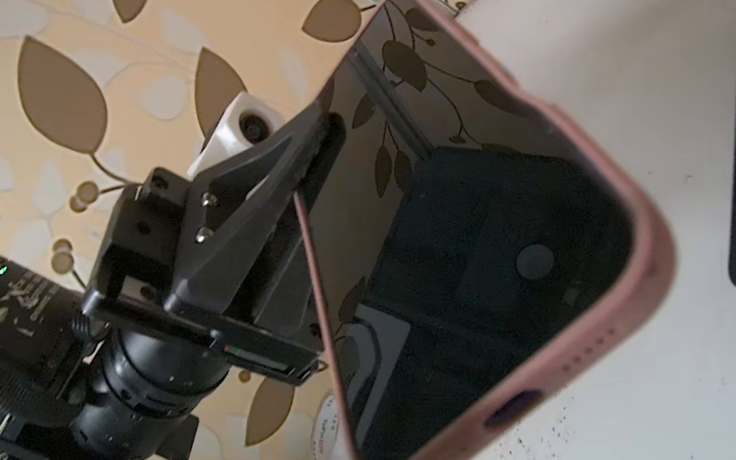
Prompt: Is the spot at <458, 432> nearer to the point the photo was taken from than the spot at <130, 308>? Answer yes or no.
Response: yes

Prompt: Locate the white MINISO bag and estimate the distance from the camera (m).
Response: not in frame

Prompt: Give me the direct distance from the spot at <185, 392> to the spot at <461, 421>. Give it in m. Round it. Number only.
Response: 0.18

